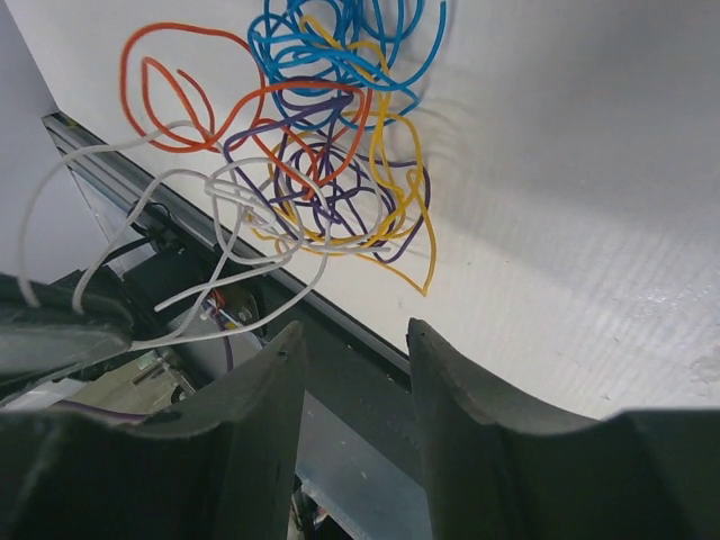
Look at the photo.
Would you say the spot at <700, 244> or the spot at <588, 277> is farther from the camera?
The spot at <588, 277>.
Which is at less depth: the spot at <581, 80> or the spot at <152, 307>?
The spot at <581, 80>.
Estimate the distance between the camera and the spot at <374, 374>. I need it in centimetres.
32.7 cm.
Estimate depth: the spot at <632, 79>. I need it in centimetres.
12.7 cm.
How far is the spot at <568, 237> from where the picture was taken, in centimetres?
16.8 cm.
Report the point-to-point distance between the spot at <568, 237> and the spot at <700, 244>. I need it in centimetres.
4.1 cm.
